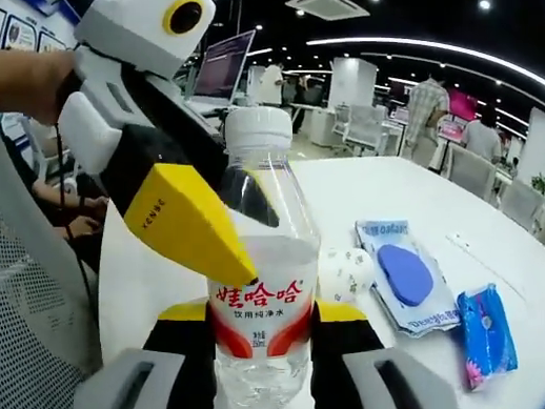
1. I need to know which is nearer the camera, the white table at (417,203) or pixel (300,89).
The white table at (417,203) is closer to the camera.
2. Pixel (421,104) from pixel (124,234), distance?
About 2417 mm apart.
3. From the camera's point of view, is pixel (281,135) or pixel (419,208) farther away?
Pixel (419,208) is farther.
4. delta depth pixel (421,104) vs pixel (124,234)?
The gap is 1394 mm.
